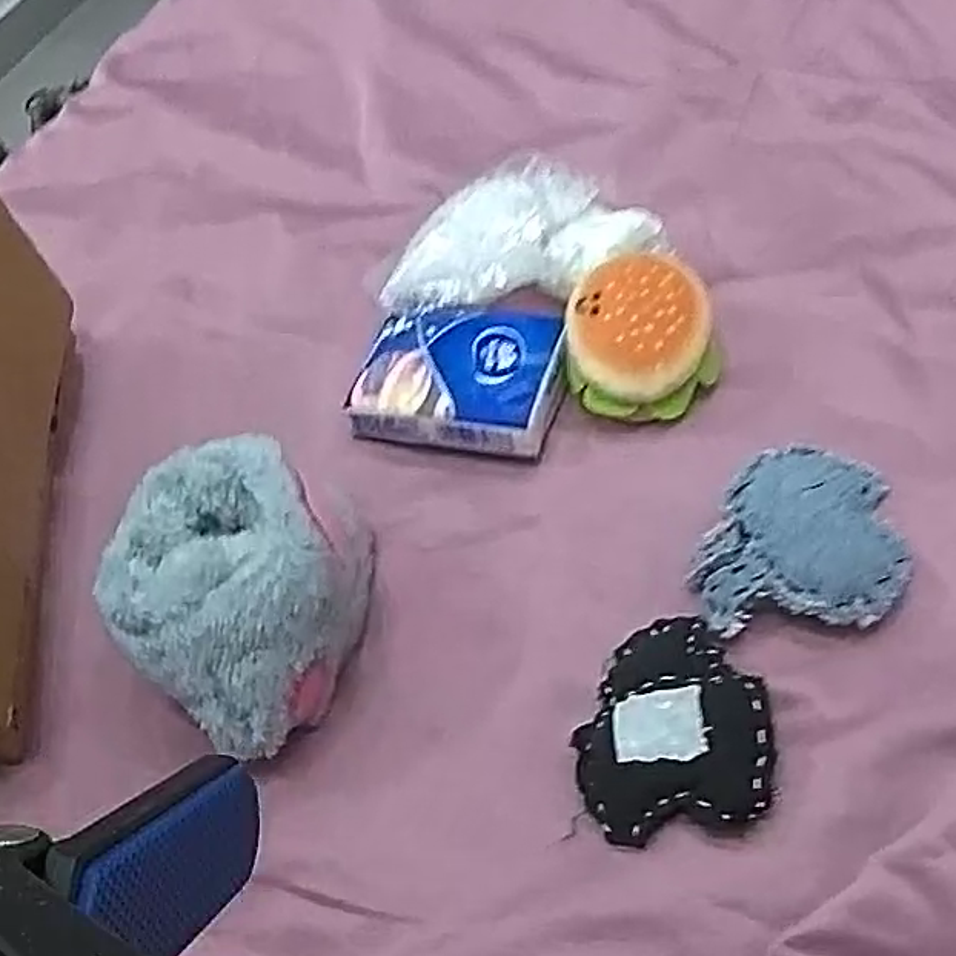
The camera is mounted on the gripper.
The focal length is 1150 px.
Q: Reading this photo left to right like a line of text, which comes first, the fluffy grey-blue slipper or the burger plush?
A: the fluffy grey-blue slipper
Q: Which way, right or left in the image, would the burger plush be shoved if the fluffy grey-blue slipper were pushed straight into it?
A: right
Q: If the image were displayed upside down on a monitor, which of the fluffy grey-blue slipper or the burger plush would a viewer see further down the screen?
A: the burger plush
